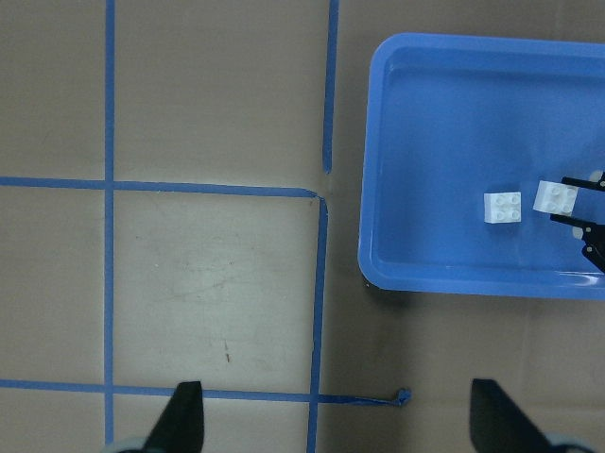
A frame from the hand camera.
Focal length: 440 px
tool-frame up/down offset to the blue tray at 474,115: up by 146 millimetres
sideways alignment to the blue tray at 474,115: right by 172 millimetres
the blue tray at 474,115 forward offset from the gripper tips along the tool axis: 332 millimetres
